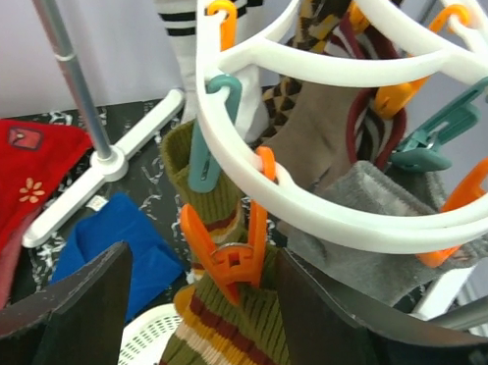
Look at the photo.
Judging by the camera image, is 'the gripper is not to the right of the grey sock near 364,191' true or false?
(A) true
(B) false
A
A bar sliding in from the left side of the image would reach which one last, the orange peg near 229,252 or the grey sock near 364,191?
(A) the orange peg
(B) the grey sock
B
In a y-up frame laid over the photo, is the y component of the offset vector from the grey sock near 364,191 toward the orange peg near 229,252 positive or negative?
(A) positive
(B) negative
B
